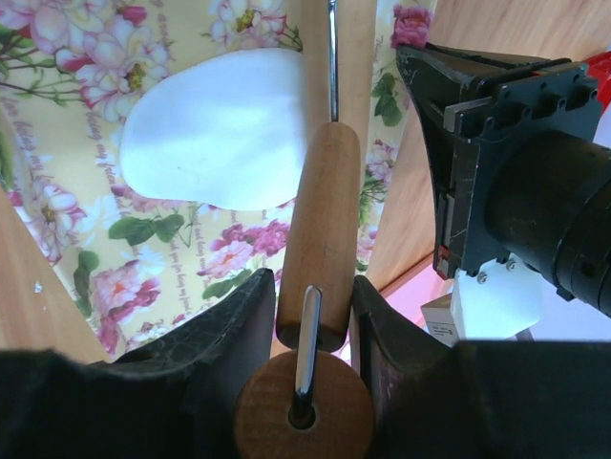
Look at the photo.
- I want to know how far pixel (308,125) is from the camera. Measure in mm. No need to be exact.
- 227 millimeters
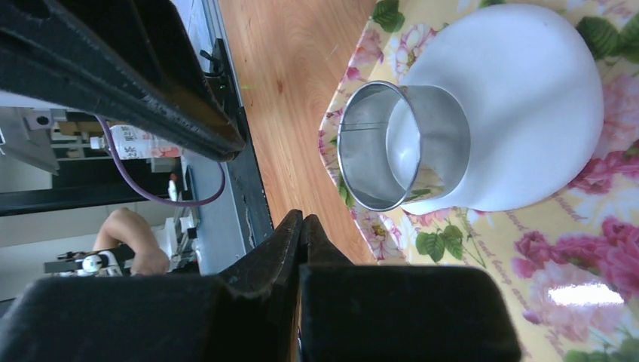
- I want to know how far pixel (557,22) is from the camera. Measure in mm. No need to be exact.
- 120 millimeters
